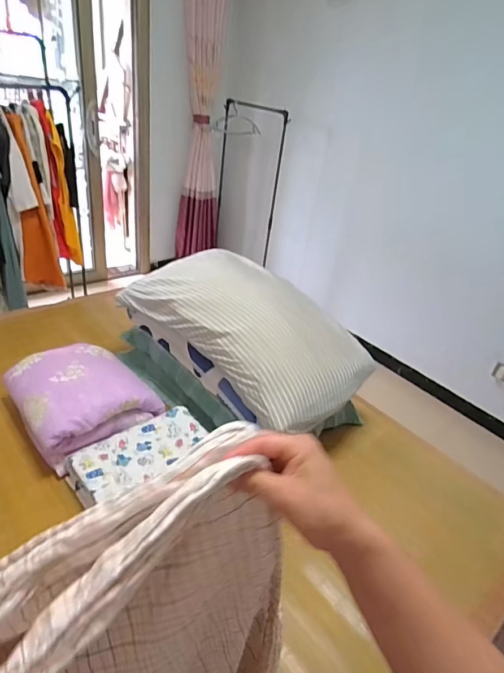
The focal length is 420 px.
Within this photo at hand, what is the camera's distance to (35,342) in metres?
1.551

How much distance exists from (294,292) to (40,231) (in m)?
1.256

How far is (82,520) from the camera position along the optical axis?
14.73 inches

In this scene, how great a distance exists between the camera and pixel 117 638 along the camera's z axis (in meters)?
0.421

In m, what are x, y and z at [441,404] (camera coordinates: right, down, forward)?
(1.097, 0.394, 2.454)

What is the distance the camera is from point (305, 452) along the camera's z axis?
36.2cm

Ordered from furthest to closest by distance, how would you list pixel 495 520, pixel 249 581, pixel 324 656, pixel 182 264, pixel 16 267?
1. pixel 16 267
2. pixel 182 264
3. pixel 495 520
4. pixel 324 656
5. pixel 249 581

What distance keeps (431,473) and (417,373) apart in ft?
5.021

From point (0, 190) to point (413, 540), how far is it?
1.953 meters

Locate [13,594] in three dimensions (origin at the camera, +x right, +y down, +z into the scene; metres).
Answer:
(-0.205, 0.221, 0.364)

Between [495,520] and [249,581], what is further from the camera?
[495,520]

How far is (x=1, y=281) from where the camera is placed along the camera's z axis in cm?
202.4

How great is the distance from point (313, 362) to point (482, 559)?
2.015 feet

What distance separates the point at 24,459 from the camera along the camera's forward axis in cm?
105.5

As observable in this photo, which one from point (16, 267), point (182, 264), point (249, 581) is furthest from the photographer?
point (16, 267)

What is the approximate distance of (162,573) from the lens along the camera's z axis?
39.8cm

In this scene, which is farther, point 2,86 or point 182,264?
point 2,86

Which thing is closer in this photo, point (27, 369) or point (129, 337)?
point (27, 369)

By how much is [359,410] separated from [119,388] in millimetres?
768

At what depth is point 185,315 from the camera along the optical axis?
3.744 ft

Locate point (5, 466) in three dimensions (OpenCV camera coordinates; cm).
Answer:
(-59.8, 31.5, 102.9)

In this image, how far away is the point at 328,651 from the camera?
806mm

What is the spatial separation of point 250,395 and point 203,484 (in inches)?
27.31
